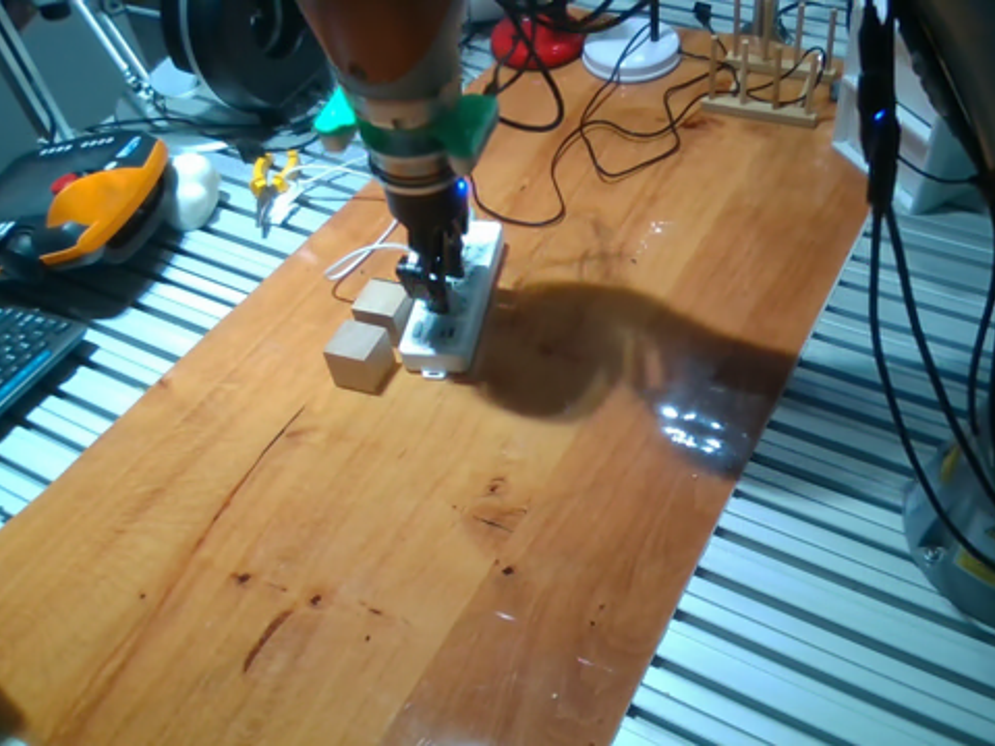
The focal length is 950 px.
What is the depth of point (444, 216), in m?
0.881
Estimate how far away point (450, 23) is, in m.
0.731
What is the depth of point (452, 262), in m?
1.003
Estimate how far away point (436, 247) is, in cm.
91.9
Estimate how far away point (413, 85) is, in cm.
74.9
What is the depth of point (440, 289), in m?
0.948
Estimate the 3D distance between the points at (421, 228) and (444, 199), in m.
0.038
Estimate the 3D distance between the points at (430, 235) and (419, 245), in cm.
1.4
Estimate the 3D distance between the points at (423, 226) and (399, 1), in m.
0.243
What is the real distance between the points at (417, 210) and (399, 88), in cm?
14.2
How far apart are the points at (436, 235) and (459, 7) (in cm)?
24.1
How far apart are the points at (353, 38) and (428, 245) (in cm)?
23.4
